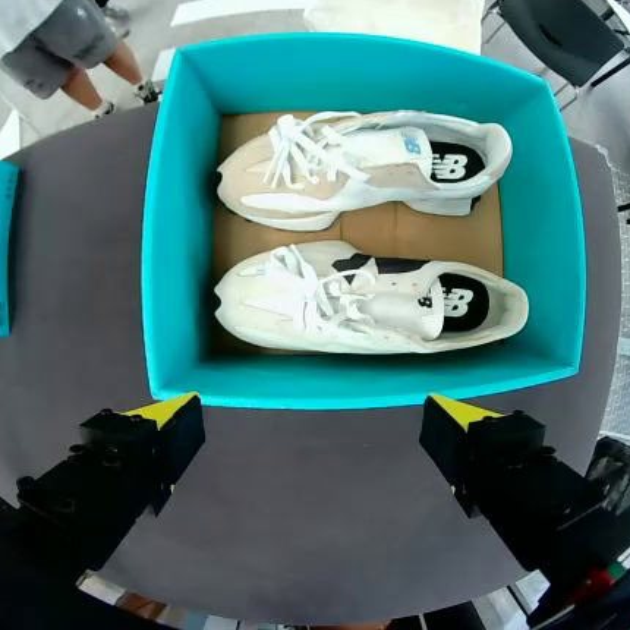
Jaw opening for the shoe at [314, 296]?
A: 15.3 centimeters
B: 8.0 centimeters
B: 8.0 centimeters
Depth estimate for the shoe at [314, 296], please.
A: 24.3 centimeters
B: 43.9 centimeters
A: 24.3 centimeters
